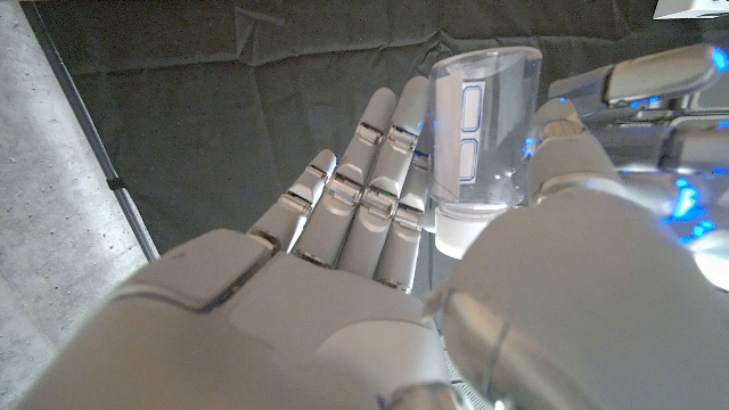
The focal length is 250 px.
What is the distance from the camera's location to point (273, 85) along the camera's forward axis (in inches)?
21.55

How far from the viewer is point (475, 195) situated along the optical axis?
112 mm

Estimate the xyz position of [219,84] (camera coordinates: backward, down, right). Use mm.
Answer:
(-543, -256, -322)

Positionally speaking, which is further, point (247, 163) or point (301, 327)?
point (247, 163)

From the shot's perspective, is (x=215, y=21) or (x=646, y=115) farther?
(x=215, y=21)

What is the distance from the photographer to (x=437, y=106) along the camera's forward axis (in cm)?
11.4

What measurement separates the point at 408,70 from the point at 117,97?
628 mm

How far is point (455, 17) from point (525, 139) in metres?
0.54

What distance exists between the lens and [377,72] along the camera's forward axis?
545 mm

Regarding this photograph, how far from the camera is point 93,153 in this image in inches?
23.01

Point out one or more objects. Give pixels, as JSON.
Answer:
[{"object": "clear medicine bottle", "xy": [484, 125]}]

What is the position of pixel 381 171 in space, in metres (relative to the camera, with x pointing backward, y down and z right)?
(-0.111, -0.017, 0.005)

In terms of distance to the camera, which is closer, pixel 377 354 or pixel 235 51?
pixel 377 354

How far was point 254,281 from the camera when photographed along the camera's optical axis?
0.227ft

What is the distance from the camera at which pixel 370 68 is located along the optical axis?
54.2 cm

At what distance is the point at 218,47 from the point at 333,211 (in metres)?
0.60

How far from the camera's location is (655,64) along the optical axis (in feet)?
0.43

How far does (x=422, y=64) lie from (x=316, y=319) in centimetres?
58.9
